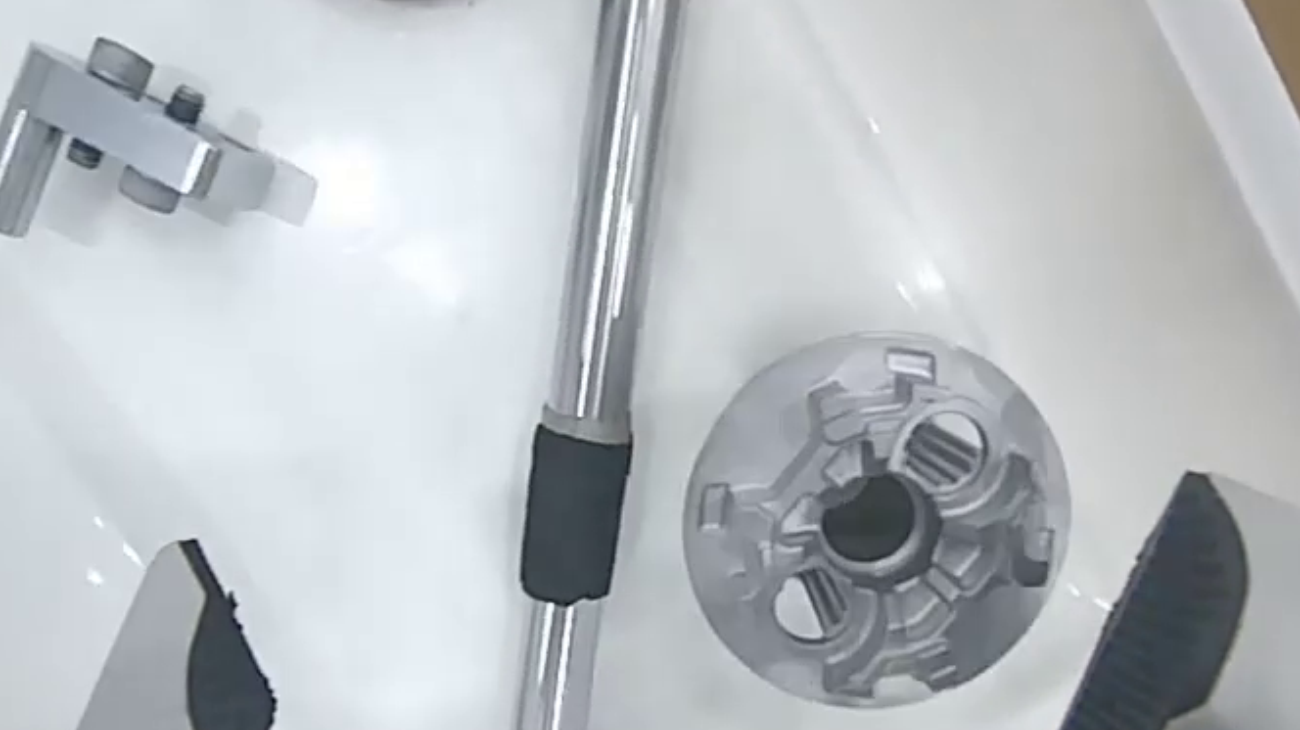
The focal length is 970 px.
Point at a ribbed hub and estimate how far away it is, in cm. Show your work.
Pixel: (864, 529)
Opposite edges: (875, 339), (875, 701)
Size in the image = 701 - 339 = 362 px
Real size ~ 5.8 cm
Distance = focal length * real size / size in the image = 970 * 5.8 / 362 = 15.5 cm
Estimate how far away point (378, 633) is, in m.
0.198
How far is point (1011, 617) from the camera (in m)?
0.155
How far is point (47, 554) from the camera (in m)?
0.193
